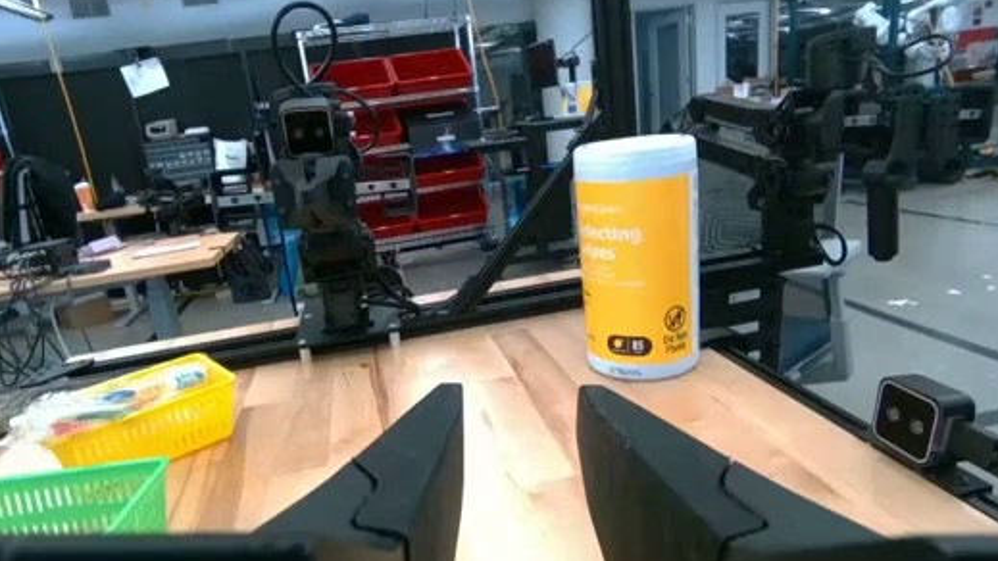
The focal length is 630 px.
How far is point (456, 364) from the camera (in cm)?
66.9
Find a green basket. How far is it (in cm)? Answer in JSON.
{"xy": [104, 498], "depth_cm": 42.9}
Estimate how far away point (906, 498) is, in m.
0.371
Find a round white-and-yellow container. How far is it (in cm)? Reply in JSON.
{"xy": [635, 171], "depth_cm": 51.0}
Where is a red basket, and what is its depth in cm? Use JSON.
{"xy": [429, 72], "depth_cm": 404.6}
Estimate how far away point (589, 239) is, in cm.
55.8
